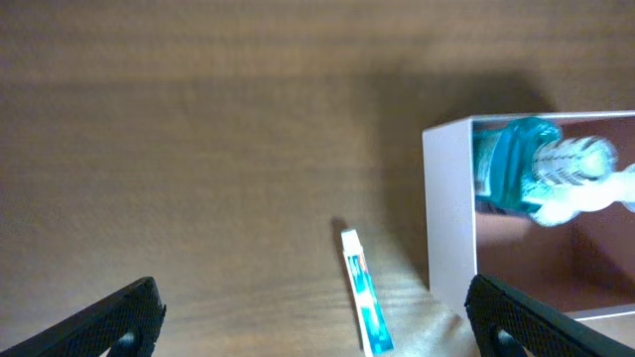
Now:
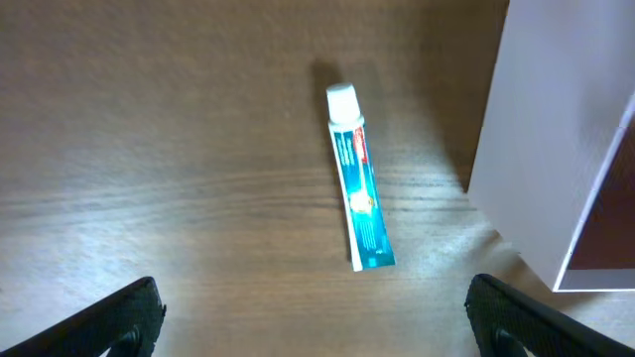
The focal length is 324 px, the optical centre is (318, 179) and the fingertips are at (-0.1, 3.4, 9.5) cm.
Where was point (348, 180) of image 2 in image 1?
[357, 285]
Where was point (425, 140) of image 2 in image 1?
[398, 258]
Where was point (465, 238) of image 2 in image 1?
[437, 325]
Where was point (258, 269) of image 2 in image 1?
out of view
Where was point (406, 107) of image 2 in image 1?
[384, 240]
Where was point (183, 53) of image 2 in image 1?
[263, 217]
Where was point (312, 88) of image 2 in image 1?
[331, 233]
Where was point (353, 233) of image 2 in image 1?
[363, 325]
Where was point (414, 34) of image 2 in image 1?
[383, 202]
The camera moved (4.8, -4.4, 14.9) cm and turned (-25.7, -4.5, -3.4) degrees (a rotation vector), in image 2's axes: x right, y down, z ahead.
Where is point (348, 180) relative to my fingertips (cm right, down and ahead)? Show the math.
Match in image 1: (357, 285)
Lens distortion: small
Without the rotation = (357, 285) rotated by (25.7, 4.5, 3.4) degrees = (379, 139)
Shift in y = 139 - 180 = -41 px
Pixels from centre = 139 - 179 = -40 px
Depth = (focal length × move down - pixels from centre × move ahead) / shift = (324 × (-4.4) - (-40) × 14.9) / (-41) = (-1425.6 - (-596)) / (-41) = -829.6 / (-41) = 20.2 cm
Right of the camera = (x - centre x) × depth / focal length = (348 - 318) × 20.2 / 324 = 1.9 cm
Down from the camera = (y - centre y) × depth / focal length = (180 - 179) × 20.2 / 324 = 0.1 cm
Offset = (right, down, depth) - fingertips = (1.9, 0.1, 20.2) - (-0.1, 3.4, 9.5) = (2.0, -3.3, 10.7) cm
Between the fingers? no
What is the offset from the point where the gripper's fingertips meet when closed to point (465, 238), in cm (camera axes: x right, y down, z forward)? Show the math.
Match in image 1: (437, 325)
Lens distortion: small
Without the rotation = (437, 325) rotated by (25.7, 4.5, 3.4) degrees = (450, 180)
Shift in y = 180 - 238 = -58 px
Pixels from centre = 180 - 179 = 1 px
Depth = (focal length × move down - pixels from centre × move ahead) / shift = (324 × (-4.4) - 1 × 14.9) / (-58) = (-1425.6 - 14.9) / (-58) = -1440.5 / (-58) = 24.8 cm
Right of the camera ≈ 11.4 cm
Down from the camera ≈ 4.6 cm
Offset = (right, down, depth) - fingertips = (11.4, 4.6, 24.8) - (-0.1, 3.4, 9.5) = (11.5, 1.2, 15.3) cm
Between the fingers? no
